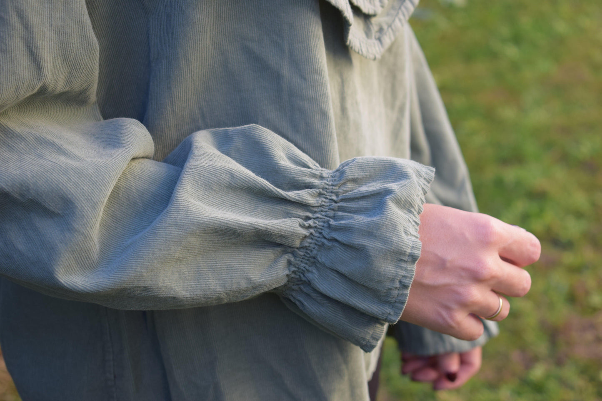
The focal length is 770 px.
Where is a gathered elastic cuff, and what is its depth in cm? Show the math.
Location: (360, 247)
Opposite edges: (333, 332), (390, 159)
Span in pixels = √((390 - 333)² + (332 - 159)²) = 182 px
Real span ≈ 12.0 cm
Distance = focal length × real span / span in pixels = 770 × 12.0 / 182 = 50.8 cm
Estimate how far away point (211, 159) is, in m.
0.49
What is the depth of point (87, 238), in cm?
46.0
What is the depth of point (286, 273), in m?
0.51
